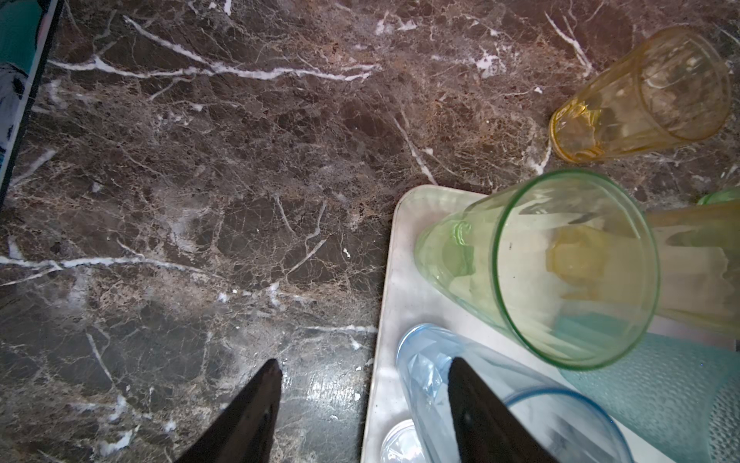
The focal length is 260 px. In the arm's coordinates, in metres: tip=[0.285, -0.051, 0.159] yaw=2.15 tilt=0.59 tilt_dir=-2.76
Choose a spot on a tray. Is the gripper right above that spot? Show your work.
Tray: pixel (414, 304)
Spot straight below the gripper: (339, 301)
Offset right in the image ≈ 0.071 m
Offset up in the image ≈ -0.005 m
Image right, in the arm's axes = (cos(yaw), sin(yaw)) = (cos(2.15), sin(2.15)) = (-0.547, 0.837)
Image up, in the arm's axes = (-sin(yaw), cos(yaw)) = (-0.837, -0.547)
Move = offset right × image right + offset up × image up = 0.071 × (-0.547, 0.837) + (-0.005) × (-0.837, -0.547) = (-0.035, 0.062) m
New position = tip + move = (0.285, -0.051) + (-0.035, 0.062) = (0.250, 0.011) m
Length of the move = √((-0.035)² + 0.062²) = 0.071 m
Lined up (within 0.02 m)? 0.071 ≥ 0.02, so no
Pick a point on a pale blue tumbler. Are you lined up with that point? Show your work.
Pale blue tumbler: pixel (669, 391)
Spot straight below the gripper: (339, 301)
Offset right in the image ≈ 0.208 m
Offset up in the image ≈ -0.043 m
Image right, in the arm's axes = (cos(yaw), sin(yaw)) = (cos(2.15), sin(2.15)) = (-0.547, 0.837)
Image up, in the arm's axes = (-sin(yaw), cos(yaw)) = (-0.837, -0.547)
Move = offset right × image right + offset up × image up = 0.208 × (-0.547, 0.837) + (-0.043) × (-0.837, -0.547) = (-0.078, 0.198) m
New position = tip + move = (0.285, -0.051) + (-0.078, 0.198) = (0.207, 0.147) m
Length of the move = √((-0.078)² + 0.198²) = 0.213 m
Lined up (within 0.02 m)? 0.213 ≥ 0.02, so no
